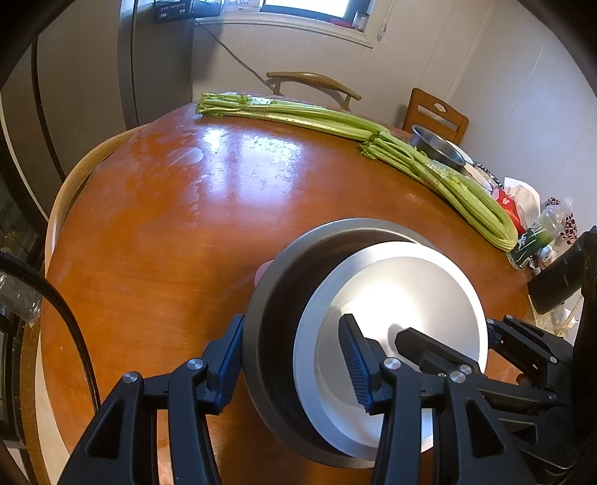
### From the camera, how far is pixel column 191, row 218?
240 mm

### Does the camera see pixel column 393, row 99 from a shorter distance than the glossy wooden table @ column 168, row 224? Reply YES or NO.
NO

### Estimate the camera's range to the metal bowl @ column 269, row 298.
107 mm

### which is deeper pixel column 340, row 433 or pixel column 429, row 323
pixel column 429, row 323

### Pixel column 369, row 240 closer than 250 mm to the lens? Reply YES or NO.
YES

